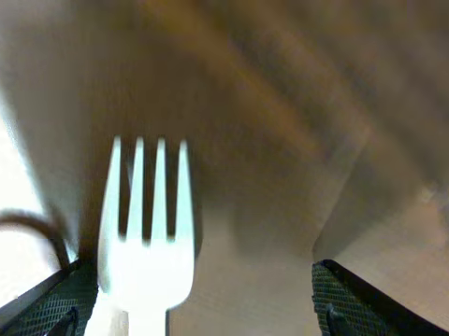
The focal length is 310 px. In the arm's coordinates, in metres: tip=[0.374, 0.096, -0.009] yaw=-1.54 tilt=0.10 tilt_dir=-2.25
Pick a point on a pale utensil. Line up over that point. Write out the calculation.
Pale utensil: pixel (144, 267)
Where the gripper would land: (196, 275)
Offset right in the picture: about -0.016 m
Offset up in the picture: about 0.007 m
Picture right, in the arm's axes = (cos(yaw), sin(yaw)) = (cos(-1.54), sin(-1.54)) = (0.031, -1.000)
Picture up, in the arm's axes = (-sin(yaw), cos(yaw)) = (1.000, 0.031)
Move = offset right * picture right + offset up * picture up = -0.016 * (0.031, -1.000) + 0.007 * (1.000, 0.031) = (0.007, 0.016) m
New position = tip + move = (0.374, 0.096) + (0.007, 0.016) = (0.381, 0.112) m
Distance to move = sqrt(0.007^2 + 0.016^2) = 0.017 m
Lined up before the move (within 0.02 m)? 0.017 < 0.02, so yes
